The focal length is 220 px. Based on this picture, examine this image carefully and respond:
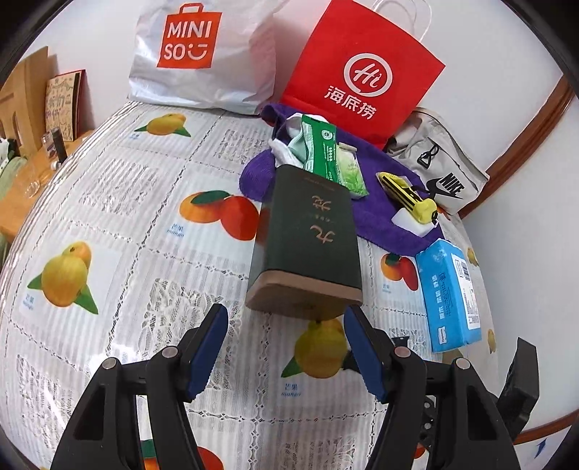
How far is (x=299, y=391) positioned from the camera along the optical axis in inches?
6.26

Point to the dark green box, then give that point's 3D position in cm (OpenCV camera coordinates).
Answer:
(308, 242), at (1.6, -0.6, 15.7)

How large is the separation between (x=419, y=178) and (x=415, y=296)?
0.283 meters

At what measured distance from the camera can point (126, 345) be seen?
0.124 meters

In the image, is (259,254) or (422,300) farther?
(422,300)

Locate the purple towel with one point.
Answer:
(376,213)

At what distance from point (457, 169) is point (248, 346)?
0.559 m

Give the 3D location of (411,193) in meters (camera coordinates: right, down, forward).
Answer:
(0.202, -0.092, 0.309)

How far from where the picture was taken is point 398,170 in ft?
1.311

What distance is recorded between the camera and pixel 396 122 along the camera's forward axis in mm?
333

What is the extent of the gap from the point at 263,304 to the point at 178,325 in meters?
0.069

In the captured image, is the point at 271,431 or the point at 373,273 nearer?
the point at 271,431

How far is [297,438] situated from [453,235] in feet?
1.829

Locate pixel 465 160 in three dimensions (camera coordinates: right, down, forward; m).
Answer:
(0.438, -0.222, 0.378)

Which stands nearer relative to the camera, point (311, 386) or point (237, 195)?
point (311, 386)

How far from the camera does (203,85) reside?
23.6 cm

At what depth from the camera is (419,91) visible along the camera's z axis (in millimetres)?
269

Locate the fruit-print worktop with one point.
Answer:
(119, 224)

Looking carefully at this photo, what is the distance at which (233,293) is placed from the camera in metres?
0.182

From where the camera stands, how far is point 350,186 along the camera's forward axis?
27.0 cm
